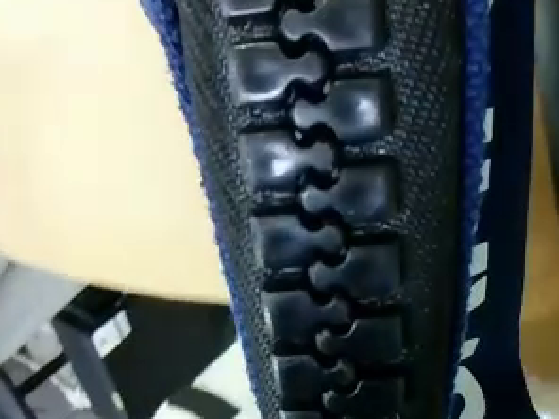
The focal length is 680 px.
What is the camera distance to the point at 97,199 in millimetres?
291

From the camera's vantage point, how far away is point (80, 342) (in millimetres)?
1820

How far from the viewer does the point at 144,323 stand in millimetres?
1842

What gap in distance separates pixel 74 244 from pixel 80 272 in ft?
0.054

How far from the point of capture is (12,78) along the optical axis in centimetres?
28.0

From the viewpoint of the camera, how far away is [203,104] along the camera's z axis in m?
0.065

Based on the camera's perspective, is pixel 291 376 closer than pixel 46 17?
Yes

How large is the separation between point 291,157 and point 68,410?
4.051 meters

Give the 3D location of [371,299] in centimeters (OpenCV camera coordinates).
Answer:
(0.9, 0.9, 6.9)

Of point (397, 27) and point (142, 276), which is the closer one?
point (397, 27)

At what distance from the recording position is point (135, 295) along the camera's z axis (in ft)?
5.993

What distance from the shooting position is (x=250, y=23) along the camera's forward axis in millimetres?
60

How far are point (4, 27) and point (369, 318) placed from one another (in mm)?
250

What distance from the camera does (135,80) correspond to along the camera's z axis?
9.75 inches

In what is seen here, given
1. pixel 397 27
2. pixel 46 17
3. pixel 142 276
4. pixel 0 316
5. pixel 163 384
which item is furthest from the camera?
pixel 163 384

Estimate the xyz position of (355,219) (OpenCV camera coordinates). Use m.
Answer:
(0.007, 0.001, 0.065)

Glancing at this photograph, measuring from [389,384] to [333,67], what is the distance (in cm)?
3.5

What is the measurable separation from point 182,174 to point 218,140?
0.198m

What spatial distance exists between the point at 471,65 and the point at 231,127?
2.3 centimetres

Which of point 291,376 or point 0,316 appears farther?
point 0,316

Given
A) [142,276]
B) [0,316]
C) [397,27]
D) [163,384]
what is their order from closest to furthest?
[397,27]
[142,276]
[0,316]
[163,384]

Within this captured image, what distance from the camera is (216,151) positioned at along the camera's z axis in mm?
66

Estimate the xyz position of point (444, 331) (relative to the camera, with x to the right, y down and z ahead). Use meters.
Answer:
(0.018, 0.013, 0.071)
